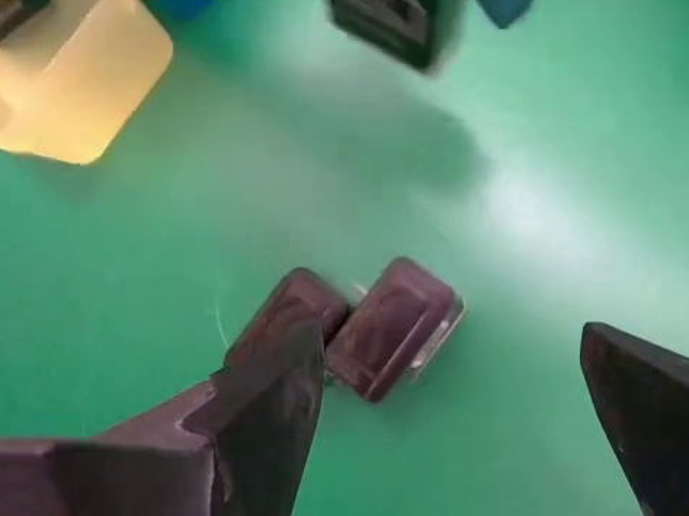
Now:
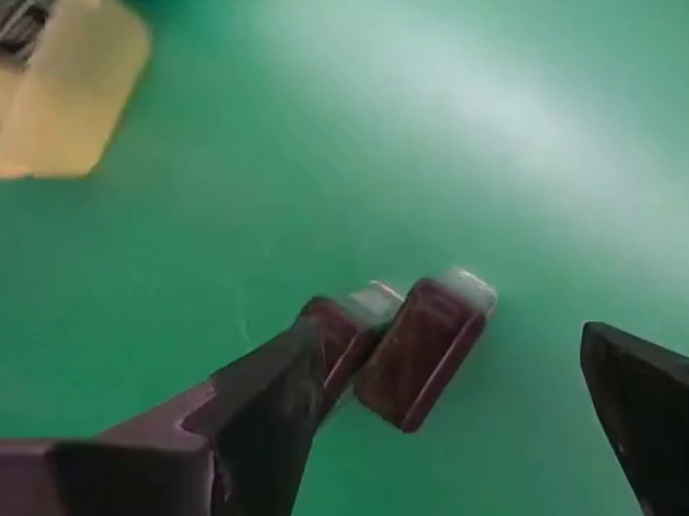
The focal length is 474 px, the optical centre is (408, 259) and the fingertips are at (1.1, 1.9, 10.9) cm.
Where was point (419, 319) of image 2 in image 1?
[392, 293]
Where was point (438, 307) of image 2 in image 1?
[411, 283]
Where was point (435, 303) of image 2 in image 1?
[408, 279]
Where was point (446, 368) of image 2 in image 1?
[415, 341]
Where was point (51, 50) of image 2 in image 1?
[80, 43]
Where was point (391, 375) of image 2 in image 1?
[361, 345]
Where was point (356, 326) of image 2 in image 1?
[332, 297]
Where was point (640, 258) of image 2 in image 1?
[599, 273]
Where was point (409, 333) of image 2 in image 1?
[381, 306]
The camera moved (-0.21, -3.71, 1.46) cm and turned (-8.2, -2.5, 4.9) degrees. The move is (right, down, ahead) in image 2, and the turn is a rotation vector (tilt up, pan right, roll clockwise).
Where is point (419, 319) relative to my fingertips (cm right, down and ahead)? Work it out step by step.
Same point in image 1: (392, 293)
Lens distortion: small
With the camera's turn undone = (392, 293) rotated by (8.2, 2.5, -4.9) degrees = (413, 225)
Shift in y = 225 - 319 = -94 px
Pixels from centre = 225 - 259 = -34 px
Depth = (focal length * move down - pixels from centre * move ahead) / shift = (474 * (-3.71) - (-34) * 1.46) / (-94) = (-1758.54 - (-49.64)) / (-94) = -1708.9 / (-94) = 18.2 cm
Right of the camera = (x - centre x) * depth / focal length = (419 - 408) * 18.2 / 474 = 0.4 cm
Down from the camera = (y - centre y) * depth / focal length = (319 - 259) * 18.2 / 474 = 2.3 cm
Offset = (right, down, depth) - fingertips = (0.4, 2.3, 18.2) - (1.1, 1.9, 10.9) = (-0.7, 0.4, 7.3) cm
Would closing now pinch that exact spot? no
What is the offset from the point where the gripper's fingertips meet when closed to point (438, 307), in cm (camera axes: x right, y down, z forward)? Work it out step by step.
Same point in image 1: (411, 283)
Lens distortion: small
With the camera's turn undone = (411, 283) rotated by (8.2, 2.5, -4.9) degrees = (431, 214)
Shift in y = 214 - 307 = -93 px
Pixels from centre = 214 - 259 = -45 px
Depth = (focal length * move down - pixels from centre * move ahead) / shift = (474 * (-3.71) - (-45) * 1.46) / (-93) = (-1758.54 - (-65.7)) / (-93) = -1692.84 / (-93) = 18.2 cm
Right of the camera = (x - centre x) * depth / focal length = (438 - 408) * 18.2 / 474 = 1.2 cm
Down from the camera = (y - centre y) * depth / focal length = (307 - 259) * 18.2 / 474 = 1.8 cm
Offset = (right, down, depth) - fingertips = (1.2, 1.8, 18.2) - (1.1, 1.9, 10.9) = (0.1, -0.1, 7.3) cm
Would closing now pinch that exact spot? no
